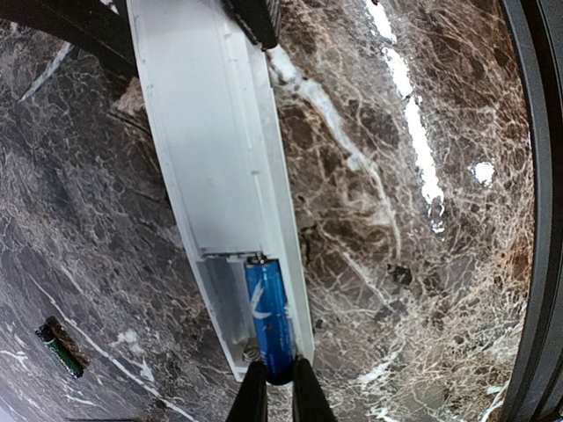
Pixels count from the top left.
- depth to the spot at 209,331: 124 millimeters.
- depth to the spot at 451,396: 132 millimeters.
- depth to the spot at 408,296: 107 millimeters.
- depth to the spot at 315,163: 91 millimeters.
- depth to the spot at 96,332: 138 millimeters.
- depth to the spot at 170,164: 72 millimeters.
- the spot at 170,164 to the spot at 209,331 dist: 83 millimeters.
